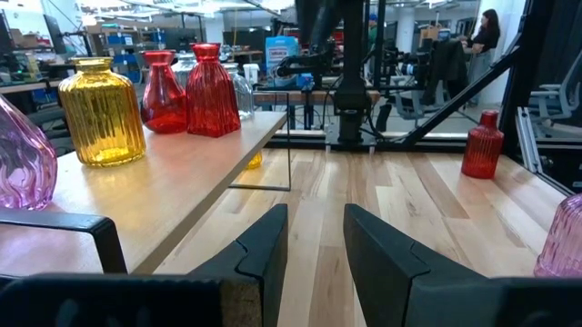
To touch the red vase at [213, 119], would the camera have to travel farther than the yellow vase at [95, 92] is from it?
Yes.

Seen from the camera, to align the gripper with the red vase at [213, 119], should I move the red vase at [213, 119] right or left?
Right.

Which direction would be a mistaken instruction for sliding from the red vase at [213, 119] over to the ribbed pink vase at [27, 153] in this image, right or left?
Right.

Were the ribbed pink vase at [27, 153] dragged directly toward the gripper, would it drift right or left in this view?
Right.

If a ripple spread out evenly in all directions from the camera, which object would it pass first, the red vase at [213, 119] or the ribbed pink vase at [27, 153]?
The ribbed pink vase.

